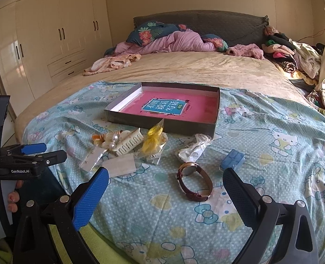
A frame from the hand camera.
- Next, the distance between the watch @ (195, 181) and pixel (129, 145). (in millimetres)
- 148 mm
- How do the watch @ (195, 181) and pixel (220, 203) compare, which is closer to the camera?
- pixel (220, 203)
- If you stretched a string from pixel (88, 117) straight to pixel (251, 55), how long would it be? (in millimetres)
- 1546 mm
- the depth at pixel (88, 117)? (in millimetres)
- 438 mm
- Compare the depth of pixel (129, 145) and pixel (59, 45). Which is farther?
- pixel (59, 45)
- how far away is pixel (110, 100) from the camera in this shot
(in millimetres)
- 512 mm
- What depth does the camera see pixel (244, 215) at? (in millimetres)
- 69 mm
